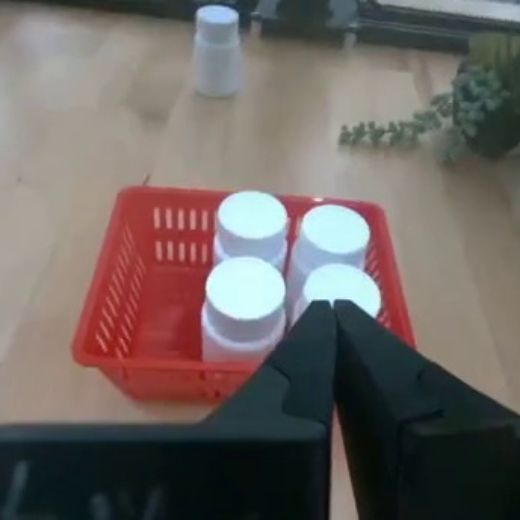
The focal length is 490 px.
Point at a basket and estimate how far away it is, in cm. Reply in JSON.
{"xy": [138, 336], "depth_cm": 27.8}
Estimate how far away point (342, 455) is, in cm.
25.0
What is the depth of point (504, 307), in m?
0.327
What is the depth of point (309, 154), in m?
0.418
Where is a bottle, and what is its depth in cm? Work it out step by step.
Position in the image: (218, 68)
Opposite edges: (194, 51), (239, 51)
Apparent size = 239 - 194 = 45 px
Actual size ~ 4.0 cm
Distance from the camera = focal length * actual size / apparent size = 490 * 4.0 / 45 = 43.6 cm
